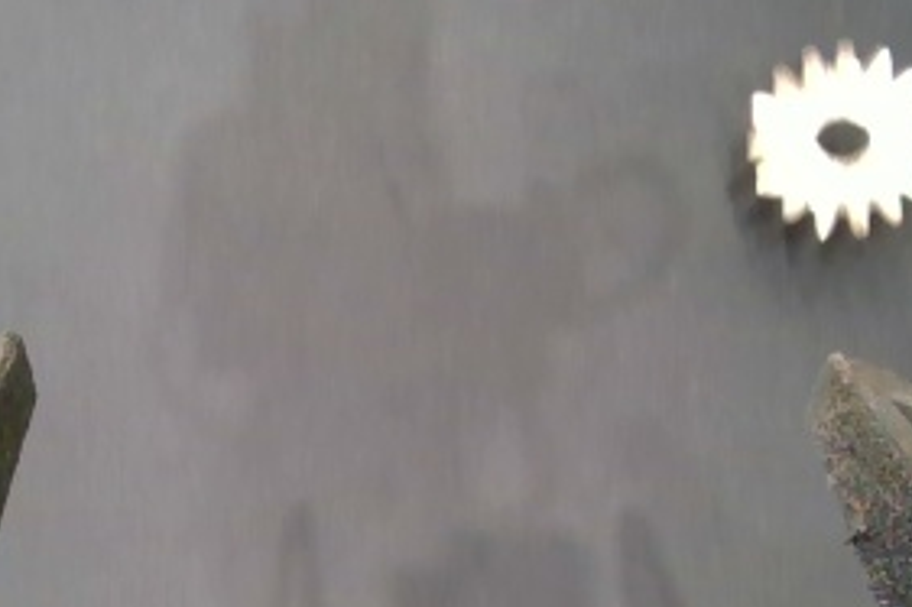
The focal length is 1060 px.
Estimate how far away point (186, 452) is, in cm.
33.9
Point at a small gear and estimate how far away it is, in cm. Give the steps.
Position in the image: (842, 147)
Opposite edges: (843, 43), (843, 219)
Span in the image = 219 - 43 = 176 px
Physical span ≈ 5.1 cm
Depth = focal length · physical span / span in the image = 1060 · 5.1 / 176 = 30.7 cm
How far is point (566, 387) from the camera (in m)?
0.325
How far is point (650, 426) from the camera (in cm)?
32.1
